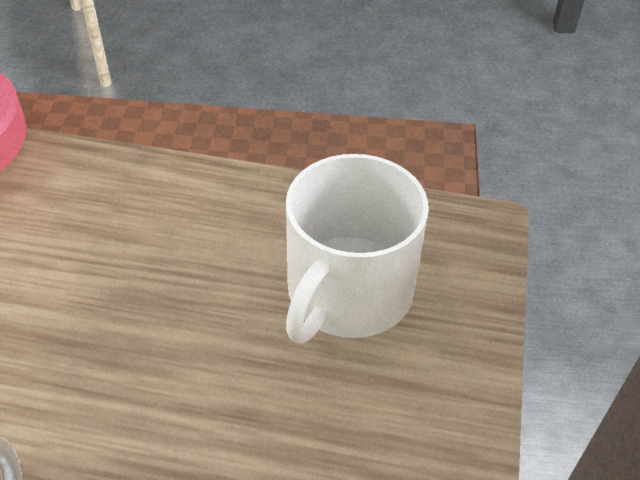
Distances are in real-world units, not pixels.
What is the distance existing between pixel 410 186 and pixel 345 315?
9.0 centimetres

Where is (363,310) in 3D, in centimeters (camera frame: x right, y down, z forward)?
(2.7, 4.3, 48.9)

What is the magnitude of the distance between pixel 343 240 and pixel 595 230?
1.364 m

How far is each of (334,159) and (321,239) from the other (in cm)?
7.4

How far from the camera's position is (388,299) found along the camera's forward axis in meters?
0.489

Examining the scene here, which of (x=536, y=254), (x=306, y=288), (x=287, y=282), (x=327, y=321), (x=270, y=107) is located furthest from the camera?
(x=270, y=107)

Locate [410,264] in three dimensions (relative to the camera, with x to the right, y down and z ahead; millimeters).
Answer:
(54, 15, 479)

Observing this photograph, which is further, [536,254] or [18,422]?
[536,254]

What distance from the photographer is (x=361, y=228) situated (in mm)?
554

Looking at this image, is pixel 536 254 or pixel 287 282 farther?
pixel 536 254

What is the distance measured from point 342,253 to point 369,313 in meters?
0.058

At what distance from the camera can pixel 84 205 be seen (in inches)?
22.98

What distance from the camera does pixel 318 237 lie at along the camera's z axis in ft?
1.810

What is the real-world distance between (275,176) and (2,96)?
0.218 meters

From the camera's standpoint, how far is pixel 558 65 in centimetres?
218.5

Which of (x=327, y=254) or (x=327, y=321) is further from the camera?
(x=327, y=321)

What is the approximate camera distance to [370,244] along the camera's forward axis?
55.8 cm

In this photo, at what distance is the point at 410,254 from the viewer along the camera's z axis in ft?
1.541

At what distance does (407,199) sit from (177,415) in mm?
194

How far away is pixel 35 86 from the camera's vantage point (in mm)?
2088

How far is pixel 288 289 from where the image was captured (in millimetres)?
530

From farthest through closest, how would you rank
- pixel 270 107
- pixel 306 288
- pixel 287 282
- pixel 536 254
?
pixel 270 107 → pixel 536 254 → pixel 287 282 → pixel 306 288

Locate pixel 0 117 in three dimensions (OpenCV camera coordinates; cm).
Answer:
(-23.8, -9.1, 59.3)
